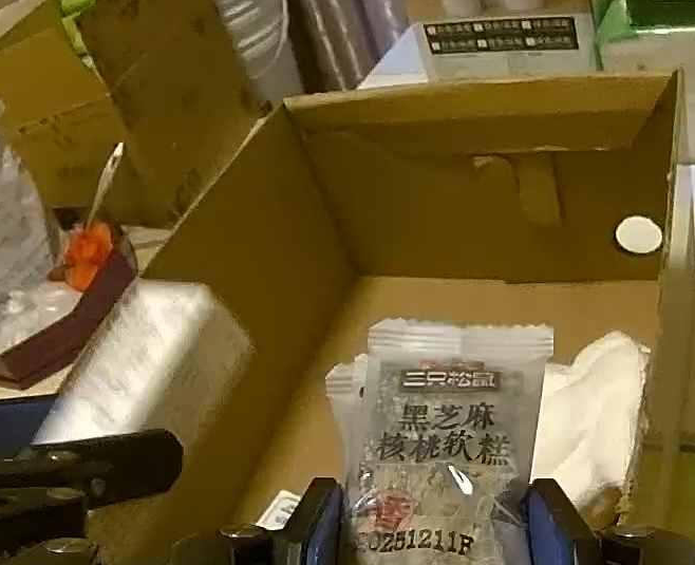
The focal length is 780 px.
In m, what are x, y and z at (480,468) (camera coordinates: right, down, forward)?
(0.023, 0.033, 0.135)

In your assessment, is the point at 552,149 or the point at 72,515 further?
the point at 552,149

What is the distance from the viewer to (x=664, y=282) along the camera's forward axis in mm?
235

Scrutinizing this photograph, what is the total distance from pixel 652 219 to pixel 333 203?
18.2cm

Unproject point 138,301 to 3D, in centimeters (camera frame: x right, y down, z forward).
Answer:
(-6.7, 0.6, 24.8)

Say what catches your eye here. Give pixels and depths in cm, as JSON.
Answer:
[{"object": "snack packet", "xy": [449, 454], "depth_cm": 13.8}]

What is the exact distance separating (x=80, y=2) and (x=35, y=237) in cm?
50.4

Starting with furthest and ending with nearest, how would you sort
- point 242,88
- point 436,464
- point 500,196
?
1. point 242,88
2. point 500,196
3. point 436,464

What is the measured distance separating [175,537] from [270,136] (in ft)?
0.685

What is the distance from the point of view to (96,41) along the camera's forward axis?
1099 millimetres

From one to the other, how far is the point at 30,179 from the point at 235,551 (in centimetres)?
115.7

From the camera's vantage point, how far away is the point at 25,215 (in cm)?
112.4

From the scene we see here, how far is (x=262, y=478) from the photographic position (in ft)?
1.305

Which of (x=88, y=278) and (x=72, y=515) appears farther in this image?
(x=88, y=278)

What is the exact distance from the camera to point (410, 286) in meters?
0.474

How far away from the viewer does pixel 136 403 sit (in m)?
0.221

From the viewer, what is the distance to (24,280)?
43.63 inches

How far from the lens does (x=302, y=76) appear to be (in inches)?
70.03
